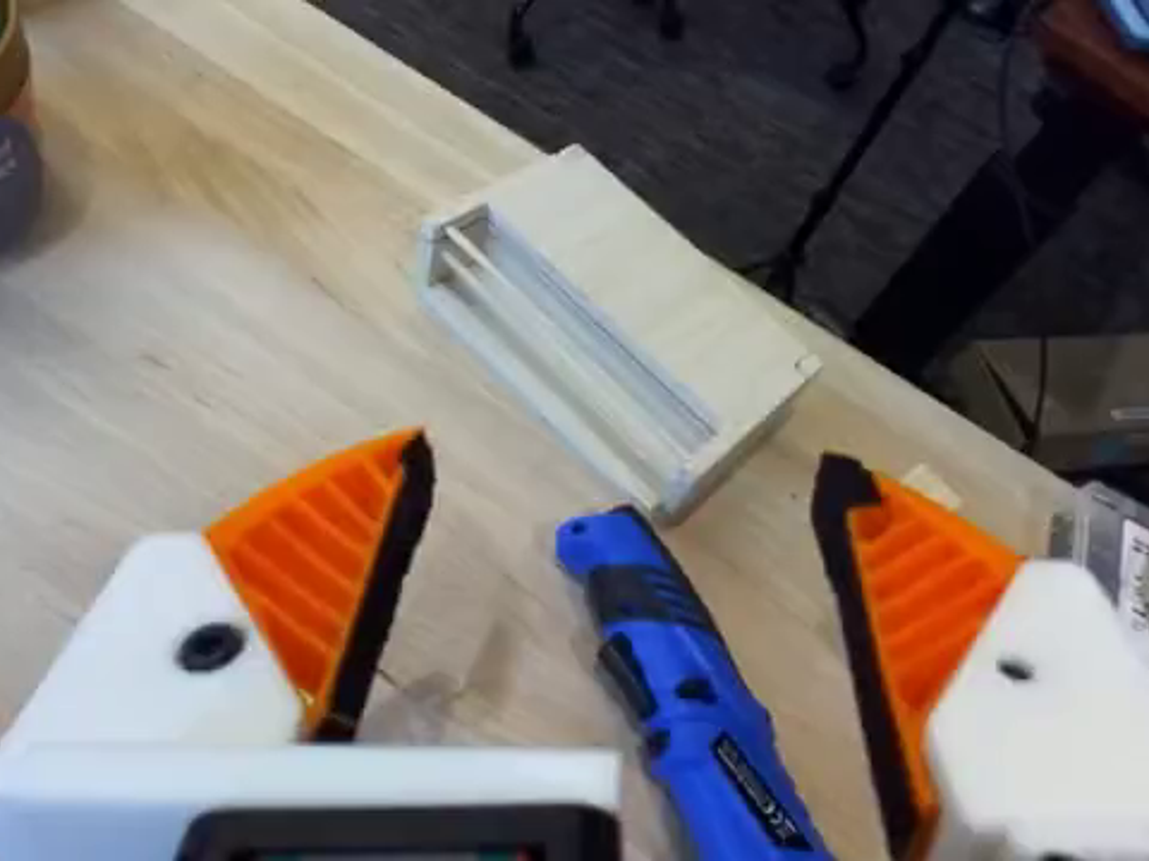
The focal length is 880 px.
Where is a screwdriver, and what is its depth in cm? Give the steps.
Location: (671, 670)
Edges: (634, 719), (739, 672)
Size in the image = sqrt((739 - 634)**2 + (719 - 672)**2) = 115 px
Actual size ~ 4.6 cm
Distance = focal length * actual size / size in the image = 880 * 4.6 / 115 = 35.2 cm
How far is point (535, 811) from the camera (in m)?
0.109
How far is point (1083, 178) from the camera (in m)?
1.246
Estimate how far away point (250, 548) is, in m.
0.170
